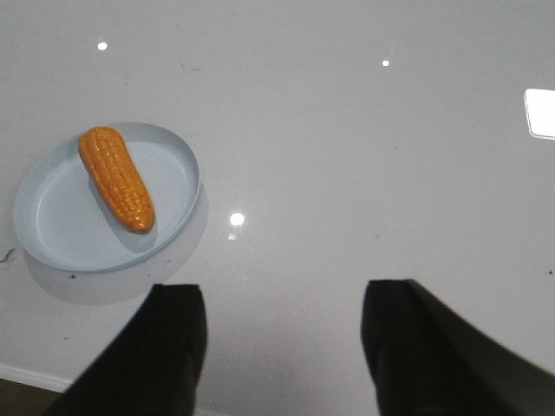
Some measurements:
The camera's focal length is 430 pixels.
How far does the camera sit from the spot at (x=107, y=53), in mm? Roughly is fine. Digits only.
589
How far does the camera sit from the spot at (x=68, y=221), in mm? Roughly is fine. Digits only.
431
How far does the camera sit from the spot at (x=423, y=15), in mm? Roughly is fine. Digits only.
609
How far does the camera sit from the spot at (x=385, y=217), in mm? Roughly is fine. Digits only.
419
